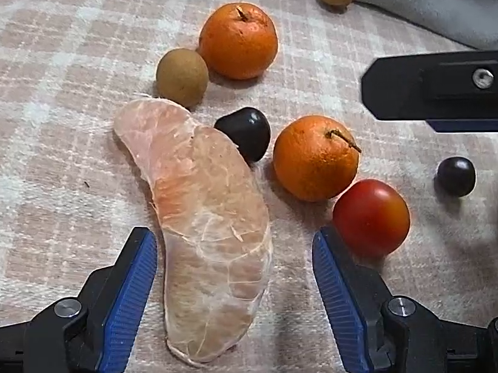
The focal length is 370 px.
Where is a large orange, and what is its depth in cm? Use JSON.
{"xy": [236, 41], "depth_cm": 17.5}
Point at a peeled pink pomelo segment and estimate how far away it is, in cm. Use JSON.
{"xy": [213, 213], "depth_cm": 12.2}
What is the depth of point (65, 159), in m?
0.141
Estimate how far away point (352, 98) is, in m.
0.212
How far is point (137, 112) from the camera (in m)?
0.153
